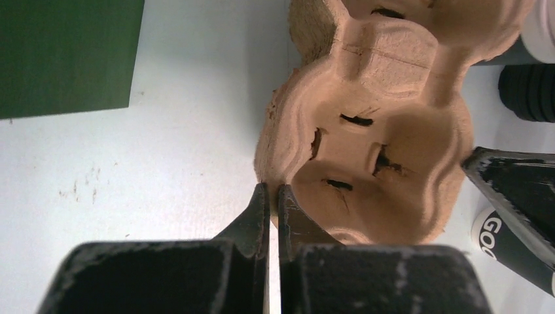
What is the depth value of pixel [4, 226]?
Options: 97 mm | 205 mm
205 mm
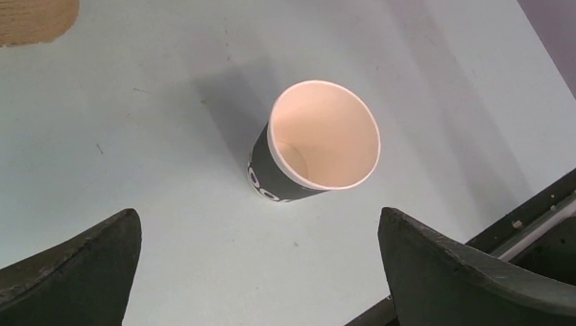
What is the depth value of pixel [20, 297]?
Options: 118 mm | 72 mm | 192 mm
72 mm
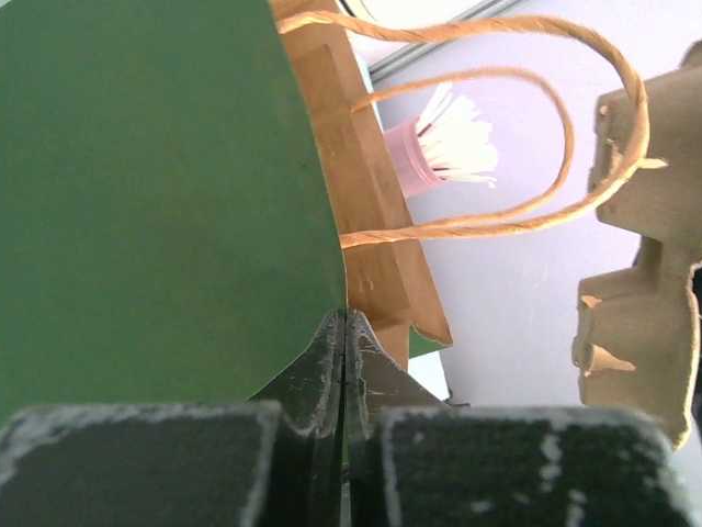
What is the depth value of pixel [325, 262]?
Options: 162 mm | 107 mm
162 mm
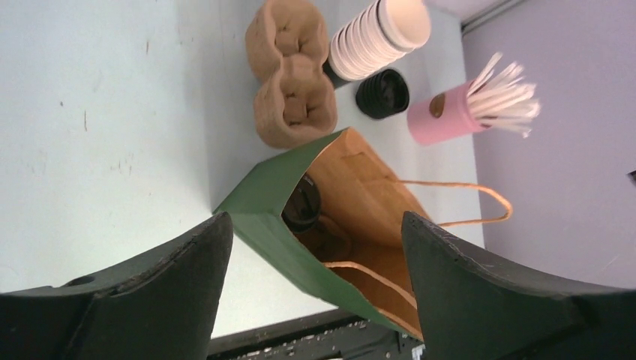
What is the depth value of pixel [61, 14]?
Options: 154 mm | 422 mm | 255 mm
422 mm
